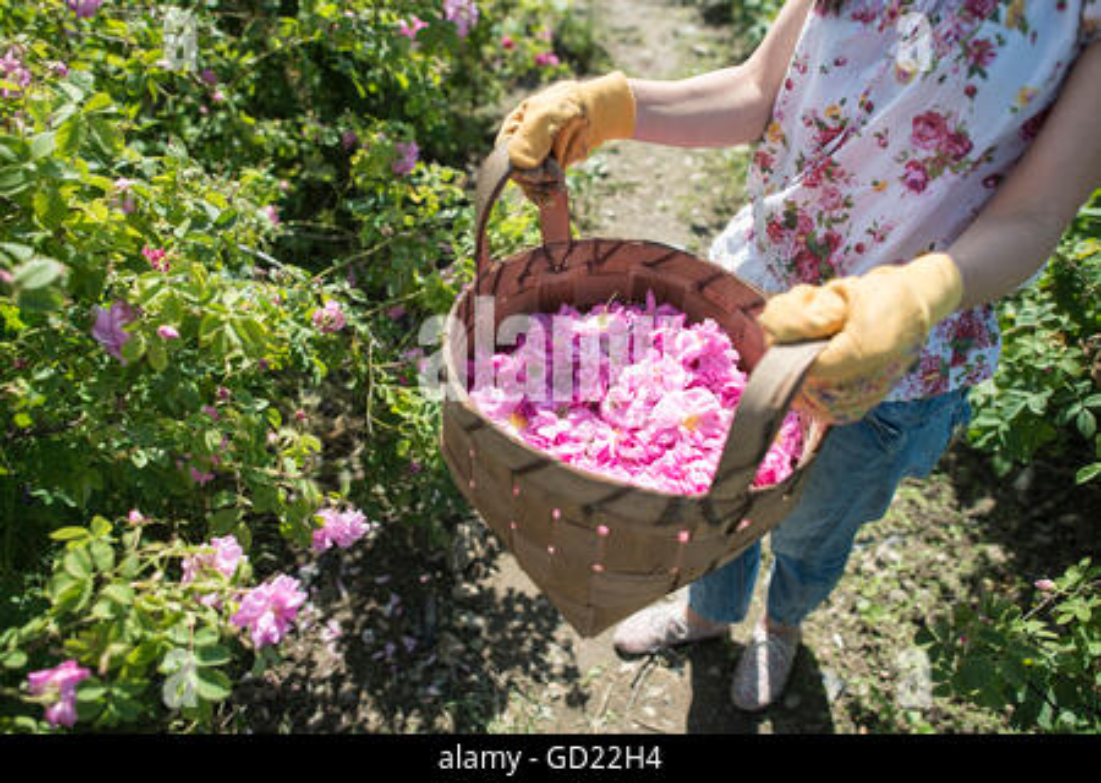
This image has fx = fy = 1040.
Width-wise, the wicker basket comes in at 0.385 m.
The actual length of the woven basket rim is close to 0.365 m.
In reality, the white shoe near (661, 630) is 0.074 m wide.
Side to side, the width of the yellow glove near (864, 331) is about 0.107 m.
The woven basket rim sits 0.946 m from the camera.
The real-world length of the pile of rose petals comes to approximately 0.379 m.
